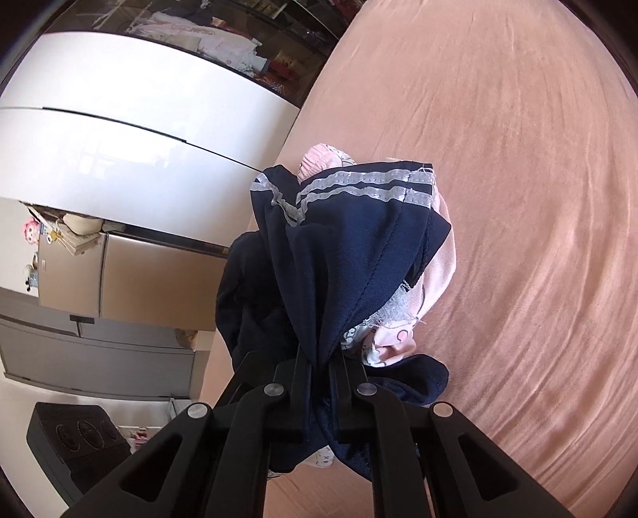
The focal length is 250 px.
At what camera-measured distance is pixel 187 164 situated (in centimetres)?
82.8

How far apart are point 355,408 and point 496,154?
0.173m

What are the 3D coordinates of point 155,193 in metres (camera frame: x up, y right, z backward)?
(0.340, -0.657, -0.792)

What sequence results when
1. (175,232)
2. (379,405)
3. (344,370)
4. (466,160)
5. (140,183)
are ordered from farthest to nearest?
(175,232) → (140,183) → (466,160) → (344,370) → (379,405)

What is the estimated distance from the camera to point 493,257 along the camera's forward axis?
0.393ft

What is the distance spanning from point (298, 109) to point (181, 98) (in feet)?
1.888

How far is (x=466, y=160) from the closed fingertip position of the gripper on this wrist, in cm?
15.6

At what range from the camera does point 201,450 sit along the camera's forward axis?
0.144 ft

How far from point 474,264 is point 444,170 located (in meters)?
0.072

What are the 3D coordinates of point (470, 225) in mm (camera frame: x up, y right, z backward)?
(33, 96, -132)

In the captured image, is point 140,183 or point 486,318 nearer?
point 486,318

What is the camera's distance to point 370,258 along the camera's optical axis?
9.5 centimetres

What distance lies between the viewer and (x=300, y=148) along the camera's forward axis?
0.951 feet

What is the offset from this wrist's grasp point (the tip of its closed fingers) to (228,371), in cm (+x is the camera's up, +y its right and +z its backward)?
(-10.2, -13.3, -19.8)

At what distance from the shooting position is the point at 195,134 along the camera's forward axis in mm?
785

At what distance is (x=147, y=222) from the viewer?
2.721 feet

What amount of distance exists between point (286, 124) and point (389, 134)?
1043mm

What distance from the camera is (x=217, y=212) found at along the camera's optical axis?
3.339 feet

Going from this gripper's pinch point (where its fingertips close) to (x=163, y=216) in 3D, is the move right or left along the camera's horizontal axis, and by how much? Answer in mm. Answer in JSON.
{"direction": "left", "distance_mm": 653}

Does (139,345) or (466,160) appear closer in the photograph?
(466,160)

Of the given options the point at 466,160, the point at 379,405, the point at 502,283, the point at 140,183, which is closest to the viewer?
the point at 379,405

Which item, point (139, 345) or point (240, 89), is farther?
point (139, 345)

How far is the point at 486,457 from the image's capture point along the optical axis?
1.49 inches

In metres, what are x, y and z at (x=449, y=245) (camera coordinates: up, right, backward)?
(0.017, 0.070, -0.119)

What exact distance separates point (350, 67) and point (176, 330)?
5.646 ft

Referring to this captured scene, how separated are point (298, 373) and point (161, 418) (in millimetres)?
2336

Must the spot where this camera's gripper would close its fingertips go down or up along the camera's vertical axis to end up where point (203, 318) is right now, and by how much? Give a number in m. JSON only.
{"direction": "down", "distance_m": 0.180}
